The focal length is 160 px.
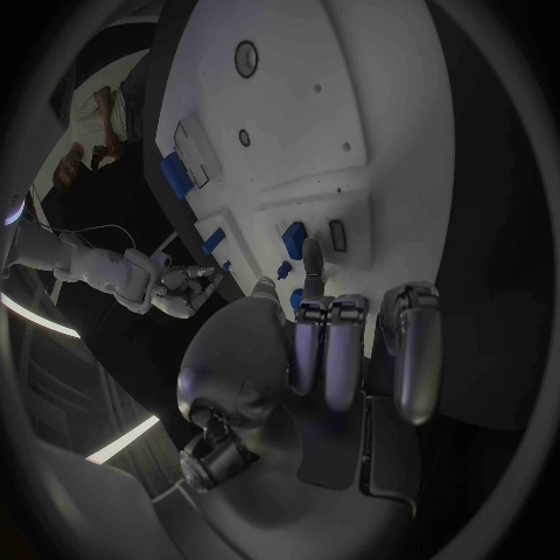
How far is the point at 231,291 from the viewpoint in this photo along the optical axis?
1.794 feet

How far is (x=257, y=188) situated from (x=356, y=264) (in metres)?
0.104

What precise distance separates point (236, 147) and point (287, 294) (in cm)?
19.2

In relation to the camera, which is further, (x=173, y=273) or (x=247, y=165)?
(x=173, y=273)

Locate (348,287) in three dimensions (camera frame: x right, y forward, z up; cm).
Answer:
(6.9, 15.9, -0.5)

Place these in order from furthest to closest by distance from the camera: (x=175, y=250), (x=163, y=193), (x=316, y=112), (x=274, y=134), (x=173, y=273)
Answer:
(x=175, y=250)
(x=163, y=193)
(x=173, y=273)
(x=274, y=134)
(x=316, y=112)

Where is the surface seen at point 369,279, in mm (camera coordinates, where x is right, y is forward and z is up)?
(79, 133, 1)

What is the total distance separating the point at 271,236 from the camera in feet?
0.568

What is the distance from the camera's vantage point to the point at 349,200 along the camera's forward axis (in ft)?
0.305

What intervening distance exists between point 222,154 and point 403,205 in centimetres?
17.3

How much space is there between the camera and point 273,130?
91mm

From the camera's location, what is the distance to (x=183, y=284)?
32.8 cm

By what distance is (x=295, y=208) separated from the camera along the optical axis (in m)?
0.127

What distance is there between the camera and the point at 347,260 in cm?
12.6

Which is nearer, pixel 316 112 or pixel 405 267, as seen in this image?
pixel 316 112

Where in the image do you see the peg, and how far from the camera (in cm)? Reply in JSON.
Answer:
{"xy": [293, 239], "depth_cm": 12.8}

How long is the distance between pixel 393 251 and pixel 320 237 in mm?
60

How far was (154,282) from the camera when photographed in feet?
0.884
